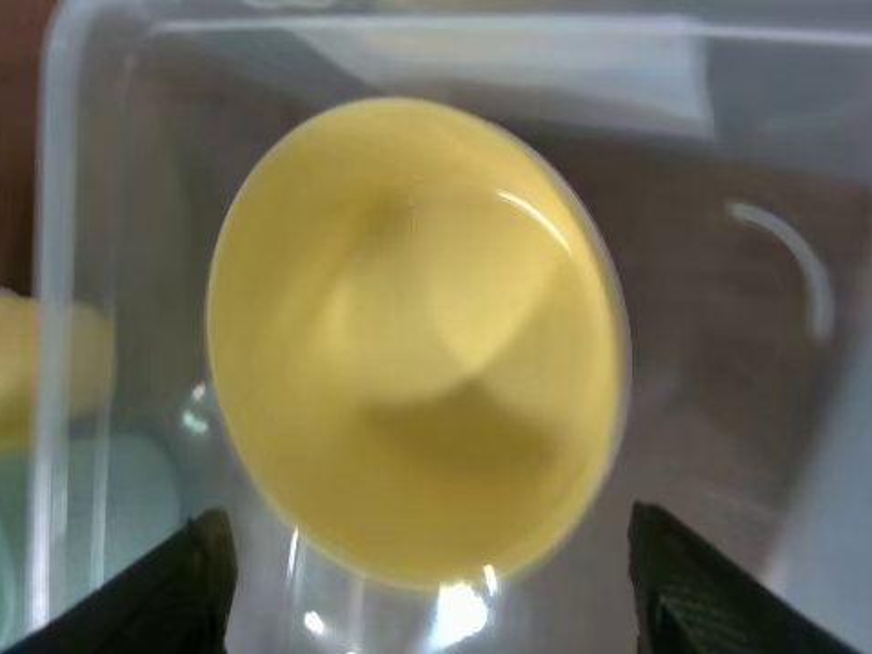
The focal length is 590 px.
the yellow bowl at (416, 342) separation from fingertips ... 0.102 metres
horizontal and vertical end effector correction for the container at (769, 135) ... Right 0.089 metres / up 0.053 metres
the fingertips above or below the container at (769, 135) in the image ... Below
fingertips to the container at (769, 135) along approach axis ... 0.084 metres
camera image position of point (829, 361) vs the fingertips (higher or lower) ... Higher
